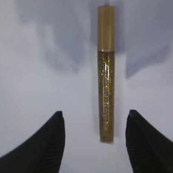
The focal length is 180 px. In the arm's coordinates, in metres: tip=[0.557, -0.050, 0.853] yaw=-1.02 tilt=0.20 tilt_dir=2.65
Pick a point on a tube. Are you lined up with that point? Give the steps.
Tube: pixel (106, 73)
Where the gripper would land: (101, 85)
Error right in the picture ≈ 0.004 m
Error up in the picture ≈ 0.012 m
Picture right, in the arm's axes = (cos(yaw), sin(yaw)) = (cos(-1.02), sin(-1.02)) = (0.523, -0.852)
Picture up, in the arm's axes = (-sin(yaw), cos(yaw)) = (0.852, 0.523)
Move = error right · picture right + error up · picture up = 0.004 · (0.523, -0.852) + 0.012 · (0.852, 0.523) = (0.012, 0.003) m
Target = tip + move = (0.557, -0.050) + (0.012, 0.003) = (0.569, -0.047) m
Length of the move = √(0.012² + 0.003²) = 0.012 m
Lined up (within 0.02 m)? 0.012 < 0.02, so yes
